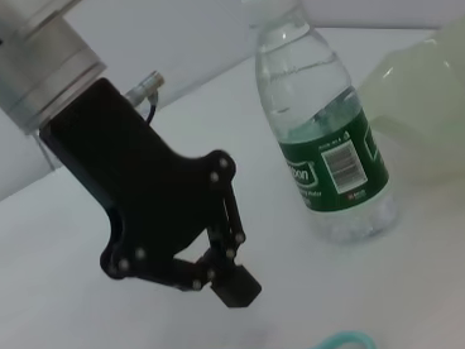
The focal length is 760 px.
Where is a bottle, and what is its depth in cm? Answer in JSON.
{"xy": [314, 109], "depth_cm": 48.1}
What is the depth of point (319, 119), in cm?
48.2
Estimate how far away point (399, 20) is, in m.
0.881
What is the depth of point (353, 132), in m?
0.486
